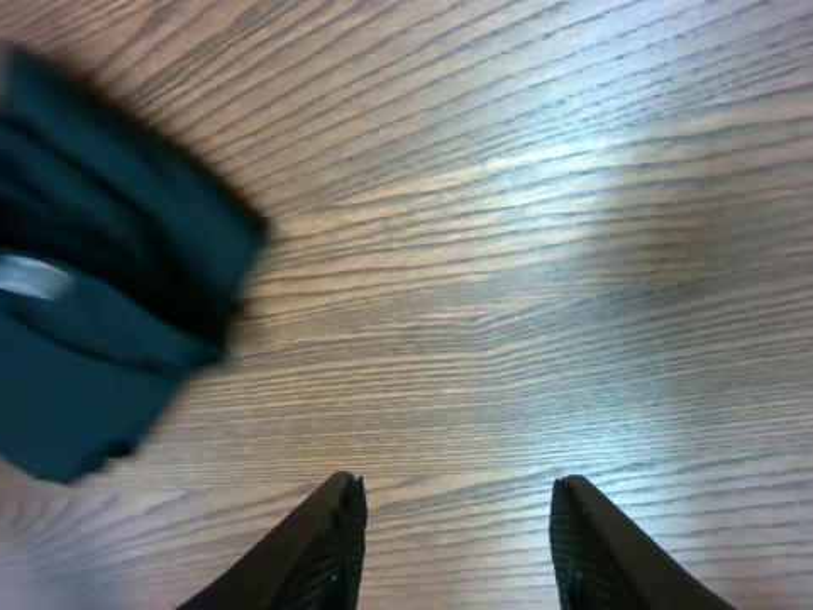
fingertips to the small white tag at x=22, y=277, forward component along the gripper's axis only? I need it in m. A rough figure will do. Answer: 0.22
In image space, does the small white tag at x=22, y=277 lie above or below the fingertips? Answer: above
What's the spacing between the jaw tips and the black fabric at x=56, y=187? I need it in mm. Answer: 321
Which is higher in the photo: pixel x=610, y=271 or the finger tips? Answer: pixel x=610, y=271
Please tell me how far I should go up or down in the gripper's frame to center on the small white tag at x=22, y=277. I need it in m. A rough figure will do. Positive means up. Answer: -0.05
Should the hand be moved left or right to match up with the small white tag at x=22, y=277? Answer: left
